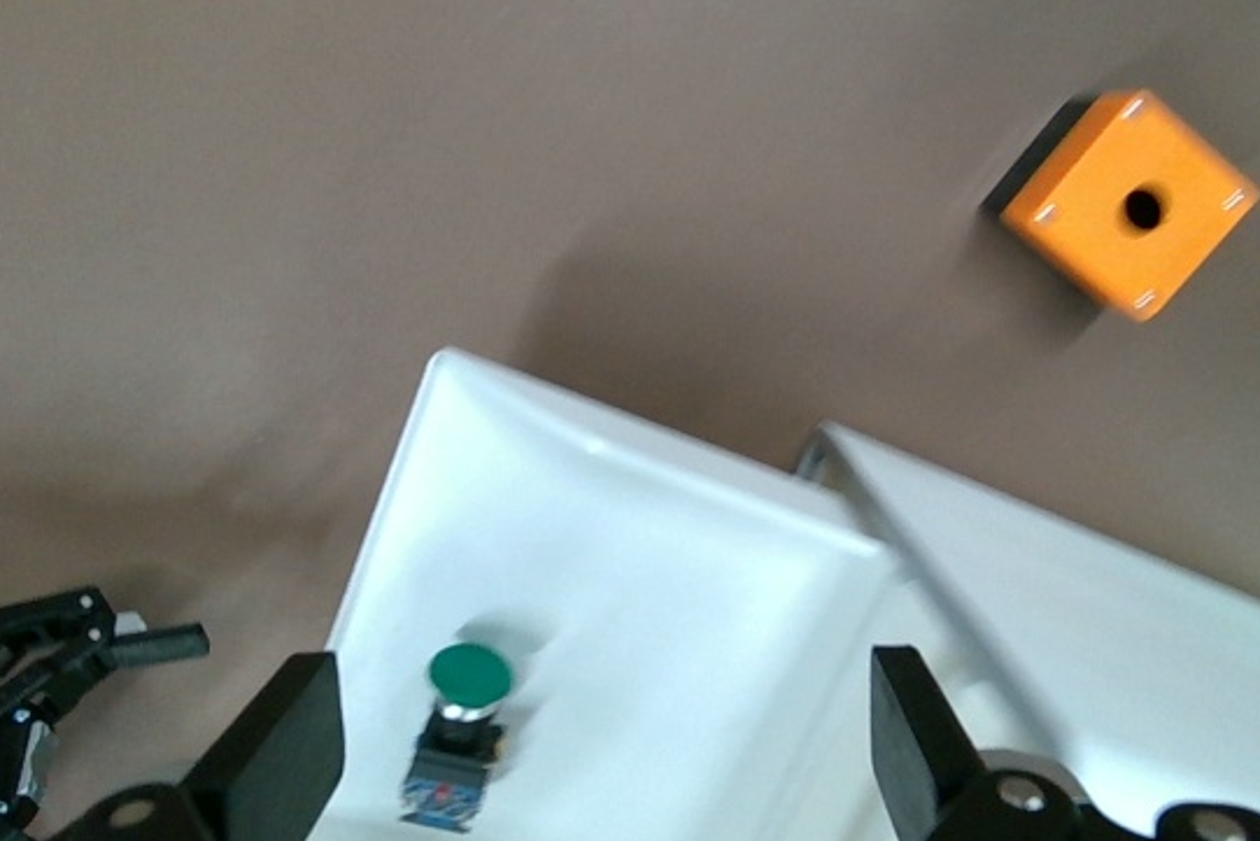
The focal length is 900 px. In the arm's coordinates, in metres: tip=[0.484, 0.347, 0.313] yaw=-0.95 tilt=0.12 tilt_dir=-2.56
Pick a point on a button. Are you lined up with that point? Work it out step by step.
Button: at (462, 707)
Spot straight below the gripper: (639, 312)
Gap right in the image ≈ -0.078 m
Gap up in the image ≈ -0.149 m
Image right, in the arm's axes = (cos(yaw), sin(yaw)) = (cos(-0.95), sin(-0.95)) = (0.582, -0.813)
Image up, in the arm's axes = (-sin(yaw), cos(yaw)) = (0.813, 0.582)
Move = gap right × image right + gap up × image up = -0.078 × (0.582, -0.813) + (-0.149) × (0.813, 0.582) = (-0.167, -0.023) m
Goal = tip + move = (0.484, 0.347) + (-0.167, -0.023) = (0.317, 0.324) m
Distance to move = √((-0.167)² + (-0.023)²) = 0.169 m
Lined up (within 0.02 m)? 0.169 ≥ 0.02, so no
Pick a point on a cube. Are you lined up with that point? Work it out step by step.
Cube: at (1130, 201)
Spot straight below the gripper: (639, 312)
Gap right in the image ≈ 0.227 m
Gap up in the image ≈ 0.058 m
Image right, in the arm's axes = (cos(yaw), sin(yaw)) = (cos(-0.95), sin(-0.95)) = (0.582, -0.813)
Image up, in the arm's axes = (-sin(yaw), cos(yaw)) = (0.813, 0.582)
Move = gap right × image right + gap up × image up = 0.227 × (0.582, -0.813) + 0.058 × (0.813, 0.582) = (0.179, -0.151) m
Goal = tip + move = (0.484, 0.347) + (0.179, -0.151) = (0.663, 0.196) m
Distance to move = √(0.179² + (-0.151)²) = 0.234 m
Lined up (within 0.02 m)? 0.234 ≥ 0.02, so no
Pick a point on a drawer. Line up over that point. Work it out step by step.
Drawer: at (613, 543)
Spot straight below the gripper: (639, 312)
Gap right in the image ≈ -0.013 m
Gap up in the image ≈ -0.096 m
Image right, in the arm's axes = (cos(yaw), sin(yaw)) = (cos(-0.95), sin(-0.95)) = (0.582, -0.813)
Image up, in the arm's axes = (-sin(yaw), cos(yaw)) = (0.813, 0.582)
Move = gap right × image right + gap up × image up = -0.013 × (0.582, -0.813) + (-0.096) × (0.813, 0.582) = (-0.086, -0.045) m
Goal = tip + move = (0.484, 0.347) + (-0.086, -0.045) = (0.398, 0.302) m
Distance to move = √((-0.086)² + (-0.045)²) = 0.097 m
Lined up before moving (within 0.02 m)? 0.097 ≥ 0.02, so no
